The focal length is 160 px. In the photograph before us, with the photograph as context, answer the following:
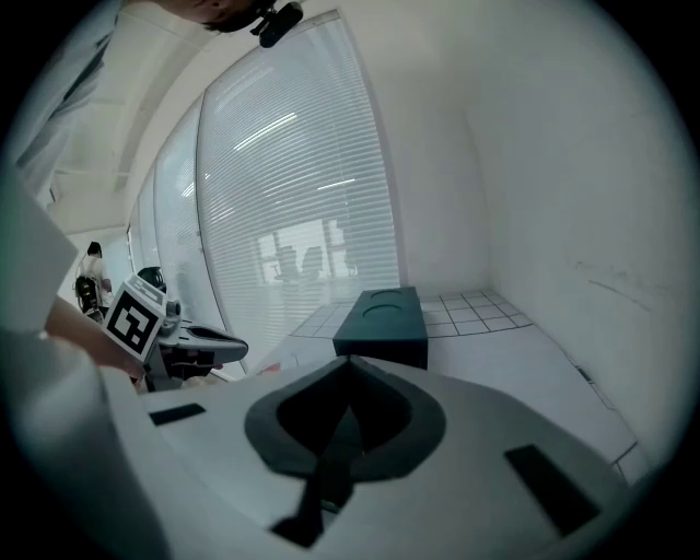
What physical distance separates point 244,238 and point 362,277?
0.567 m

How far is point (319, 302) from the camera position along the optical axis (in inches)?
25.08

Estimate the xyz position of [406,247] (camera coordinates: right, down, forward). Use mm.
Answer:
(170, -90, 484)

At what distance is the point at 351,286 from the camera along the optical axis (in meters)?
0.584

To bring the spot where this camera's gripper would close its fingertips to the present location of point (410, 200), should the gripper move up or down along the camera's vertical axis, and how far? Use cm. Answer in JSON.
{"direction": "up", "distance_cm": 28.0}

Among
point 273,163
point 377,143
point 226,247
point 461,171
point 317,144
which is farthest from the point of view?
point 226,247

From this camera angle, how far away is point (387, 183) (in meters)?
0.456

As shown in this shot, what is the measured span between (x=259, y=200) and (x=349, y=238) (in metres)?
0.428

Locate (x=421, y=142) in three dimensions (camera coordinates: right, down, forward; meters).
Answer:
(0.213, -0.404, 0.391)

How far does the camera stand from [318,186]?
0.531 metres

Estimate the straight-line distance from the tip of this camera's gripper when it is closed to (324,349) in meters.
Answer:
0.257

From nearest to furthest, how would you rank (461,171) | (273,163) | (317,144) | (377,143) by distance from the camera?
(461,171) < (377,143) < (317,144) < (273,163)

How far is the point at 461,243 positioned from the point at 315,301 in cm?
54.6

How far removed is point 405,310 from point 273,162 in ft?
2.328

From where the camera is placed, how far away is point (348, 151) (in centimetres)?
47.2

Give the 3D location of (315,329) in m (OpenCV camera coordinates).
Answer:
(-0.094, 0.142, 0.429)

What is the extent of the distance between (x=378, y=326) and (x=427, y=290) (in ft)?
0.977

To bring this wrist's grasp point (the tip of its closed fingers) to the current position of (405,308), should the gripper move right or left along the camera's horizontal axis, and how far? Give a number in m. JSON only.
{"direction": "right", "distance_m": 0.114}

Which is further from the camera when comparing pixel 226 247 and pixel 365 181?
pixel 226 247

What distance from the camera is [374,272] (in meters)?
0.550

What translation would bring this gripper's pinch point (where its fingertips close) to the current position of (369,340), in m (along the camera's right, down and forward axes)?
(0.035, 0.042, 0.132)

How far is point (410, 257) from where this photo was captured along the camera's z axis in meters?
0.486

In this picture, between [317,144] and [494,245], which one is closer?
[494,245]

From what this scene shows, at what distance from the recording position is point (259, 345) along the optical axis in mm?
819

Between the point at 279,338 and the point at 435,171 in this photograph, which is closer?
the point at 435,171

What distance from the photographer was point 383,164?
0.455 metres

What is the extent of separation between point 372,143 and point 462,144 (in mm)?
278
